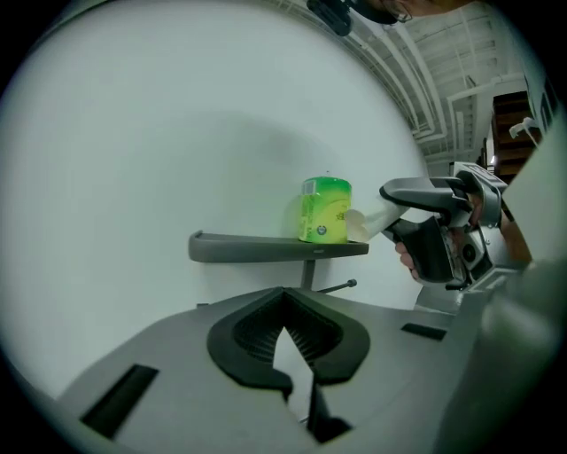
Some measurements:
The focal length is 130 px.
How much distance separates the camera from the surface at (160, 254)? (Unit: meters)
About 0.159 m from the camera.
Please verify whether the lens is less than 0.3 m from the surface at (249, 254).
Yes.
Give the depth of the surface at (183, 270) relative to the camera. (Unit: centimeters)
17.5 cm.
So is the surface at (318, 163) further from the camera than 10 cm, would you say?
Yes.
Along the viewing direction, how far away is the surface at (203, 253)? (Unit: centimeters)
Around 10.8 cm.
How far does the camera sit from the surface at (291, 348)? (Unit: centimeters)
Close to 26.1 cm.
